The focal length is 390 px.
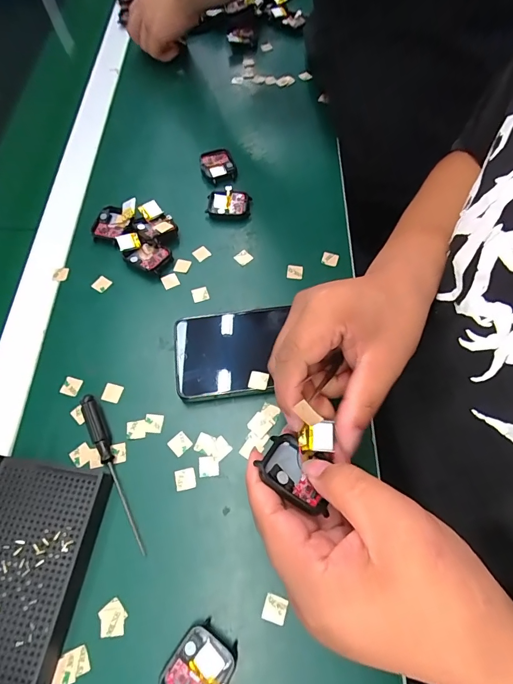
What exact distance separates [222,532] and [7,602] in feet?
0.490

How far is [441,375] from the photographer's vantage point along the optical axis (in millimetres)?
275

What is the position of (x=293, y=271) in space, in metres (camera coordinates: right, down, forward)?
(0.038, -0.073, 0.393)

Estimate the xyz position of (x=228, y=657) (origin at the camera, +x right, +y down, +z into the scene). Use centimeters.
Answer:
(-1.8, 20.6, 25.4)

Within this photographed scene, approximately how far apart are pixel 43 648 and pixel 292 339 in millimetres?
254

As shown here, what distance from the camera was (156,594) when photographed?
278mm

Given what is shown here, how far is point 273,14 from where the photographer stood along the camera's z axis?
0.592 m

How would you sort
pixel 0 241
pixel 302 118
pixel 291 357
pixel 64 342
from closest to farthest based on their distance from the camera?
pixel 291 357, pixel 64 342, pixel 0 241, pixel 302 118

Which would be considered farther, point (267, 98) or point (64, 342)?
point (267, 98)

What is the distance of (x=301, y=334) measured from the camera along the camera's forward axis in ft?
0.733

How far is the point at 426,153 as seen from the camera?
44.9 centimetres

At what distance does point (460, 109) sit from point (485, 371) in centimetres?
31.8

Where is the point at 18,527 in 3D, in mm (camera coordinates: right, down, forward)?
(-173, 134, 284)

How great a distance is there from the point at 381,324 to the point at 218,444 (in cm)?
16.6

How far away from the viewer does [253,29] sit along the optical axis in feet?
1.915

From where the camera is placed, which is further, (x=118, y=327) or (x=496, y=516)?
(x=118, y=327)

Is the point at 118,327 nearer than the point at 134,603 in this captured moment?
No

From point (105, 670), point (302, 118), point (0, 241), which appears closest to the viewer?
point (105, 670)

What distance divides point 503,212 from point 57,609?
38.0cm

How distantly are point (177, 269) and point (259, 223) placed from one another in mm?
107

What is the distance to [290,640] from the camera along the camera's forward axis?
26.0 cm

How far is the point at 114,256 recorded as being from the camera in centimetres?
39.6

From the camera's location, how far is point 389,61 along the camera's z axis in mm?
398
